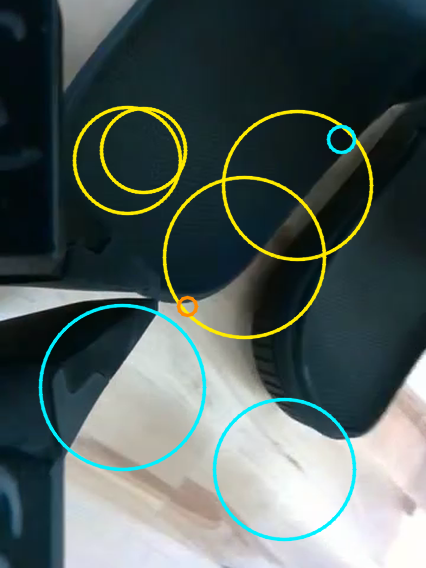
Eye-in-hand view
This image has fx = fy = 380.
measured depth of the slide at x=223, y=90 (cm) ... 12.2
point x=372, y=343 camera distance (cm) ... 17.2
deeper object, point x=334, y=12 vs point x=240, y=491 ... point x=240, y=491
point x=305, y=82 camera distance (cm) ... 13.8
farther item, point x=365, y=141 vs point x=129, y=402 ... point x=365, y=141
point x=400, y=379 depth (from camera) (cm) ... 18.6
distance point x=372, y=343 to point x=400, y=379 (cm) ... 3.1
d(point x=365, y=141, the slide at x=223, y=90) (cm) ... 9.4
